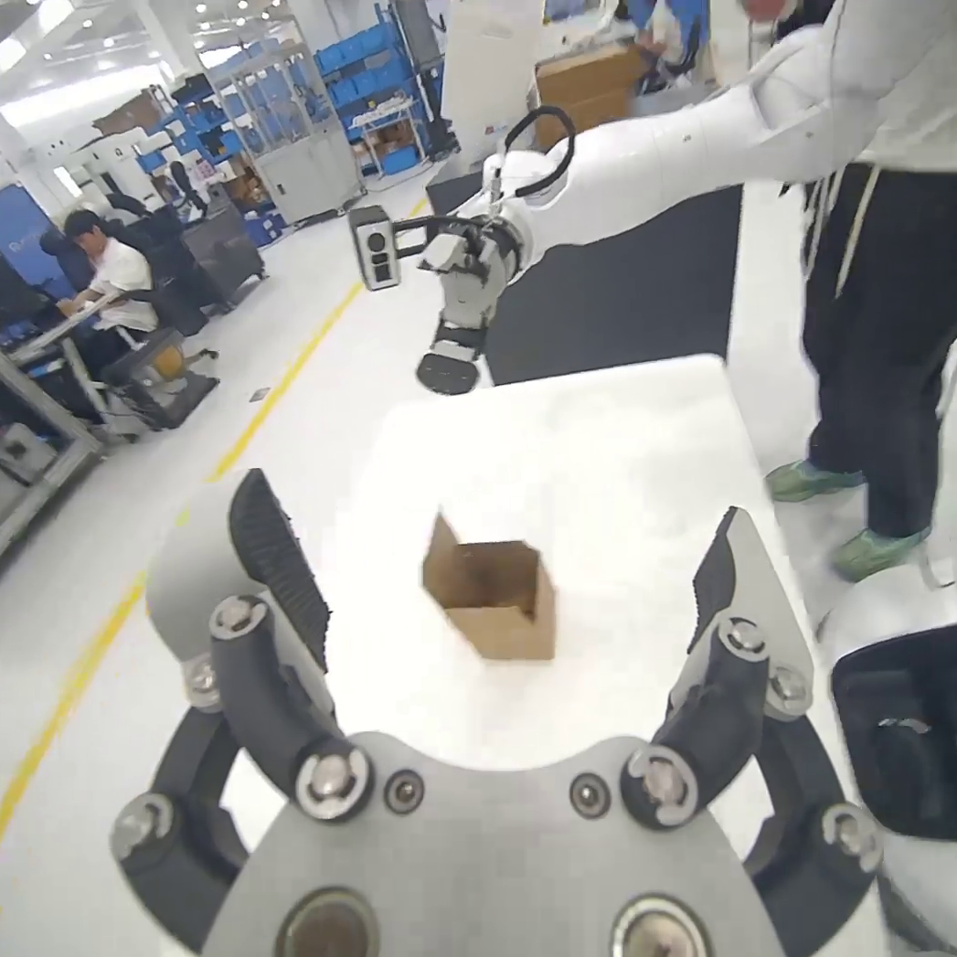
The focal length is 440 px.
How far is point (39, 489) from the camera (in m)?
2.223
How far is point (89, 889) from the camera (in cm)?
100.2
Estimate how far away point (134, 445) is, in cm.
259.3
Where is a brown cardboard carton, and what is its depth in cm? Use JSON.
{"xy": [496, 591], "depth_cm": 49.6}
